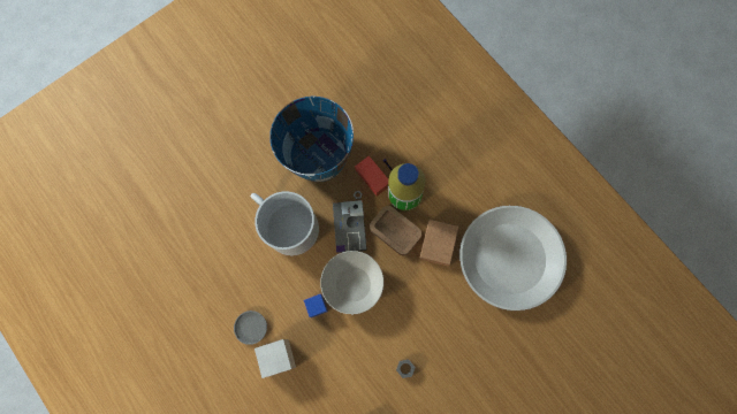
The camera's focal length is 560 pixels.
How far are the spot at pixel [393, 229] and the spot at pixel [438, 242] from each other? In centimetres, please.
7.7
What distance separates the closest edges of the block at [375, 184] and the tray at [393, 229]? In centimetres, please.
2.5
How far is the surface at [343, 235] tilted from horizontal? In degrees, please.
0
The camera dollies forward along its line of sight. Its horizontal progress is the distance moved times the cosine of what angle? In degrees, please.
77
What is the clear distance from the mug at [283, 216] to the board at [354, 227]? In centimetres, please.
2.7
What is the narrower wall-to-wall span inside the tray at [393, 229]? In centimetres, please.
3.7
